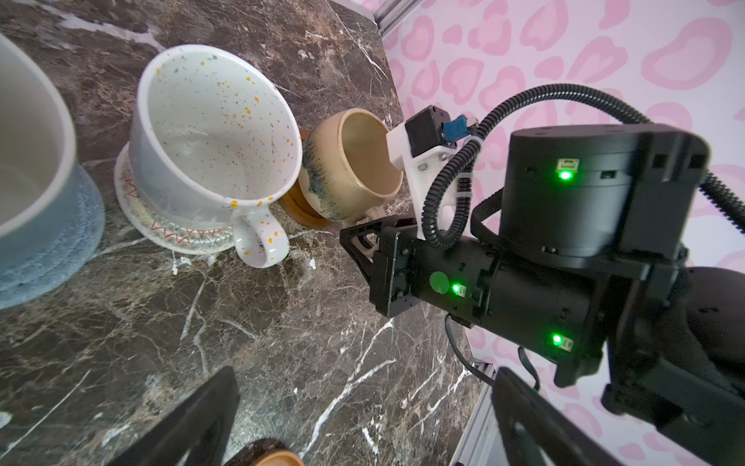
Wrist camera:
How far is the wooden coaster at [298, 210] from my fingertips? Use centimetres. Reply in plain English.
21.3 centimetres.
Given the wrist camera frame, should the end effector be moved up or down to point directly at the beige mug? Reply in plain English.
The gripper should go up.
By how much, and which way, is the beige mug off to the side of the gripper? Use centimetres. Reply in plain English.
It's 0.8 centimetres to the left.
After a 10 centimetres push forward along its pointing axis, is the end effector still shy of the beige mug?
Yes.
